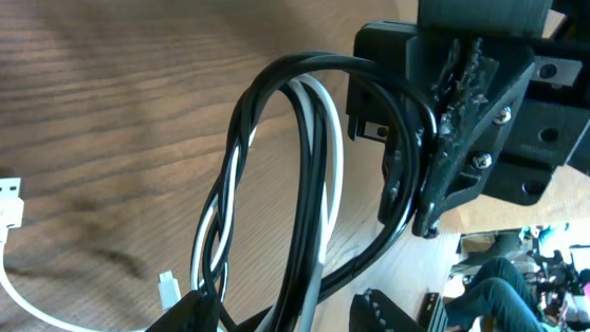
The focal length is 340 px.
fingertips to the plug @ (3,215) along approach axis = 8.1 cm
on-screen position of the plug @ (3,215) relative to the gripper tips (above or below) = above
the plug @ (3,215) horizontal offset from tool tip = 14.6 cm to the left
